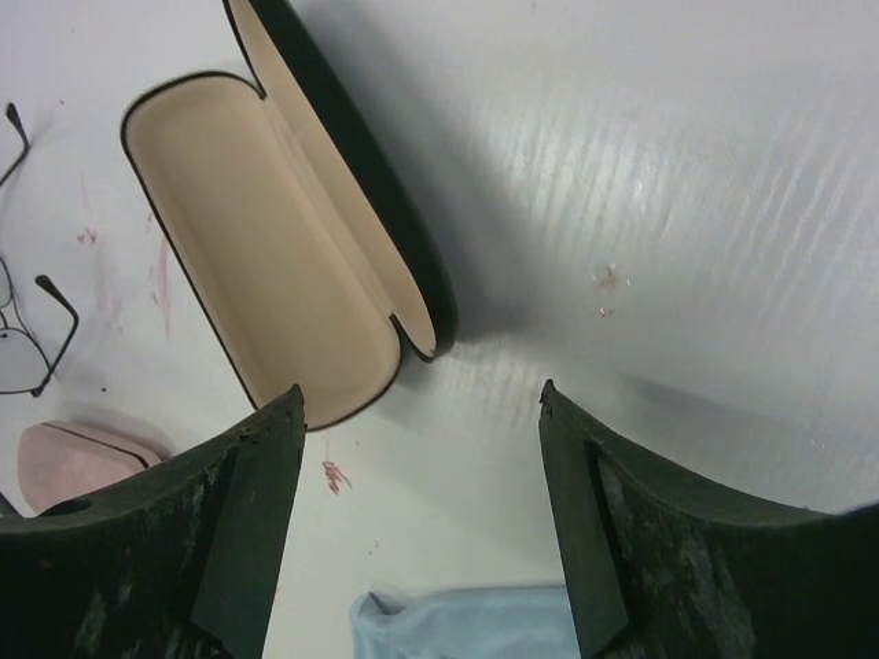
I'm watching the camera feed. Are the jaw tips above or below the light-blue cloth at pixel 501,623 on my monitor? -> Above
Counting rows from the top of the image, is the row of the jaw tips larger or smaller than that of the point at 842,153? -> Larger
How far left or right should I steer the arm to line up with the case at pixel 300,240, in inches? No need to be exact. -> 2 in to the left
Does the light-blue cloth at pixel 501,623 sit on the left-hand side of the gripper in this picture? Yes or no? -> No
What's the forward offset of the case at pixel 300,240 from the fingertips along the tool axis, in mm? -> 90 mm
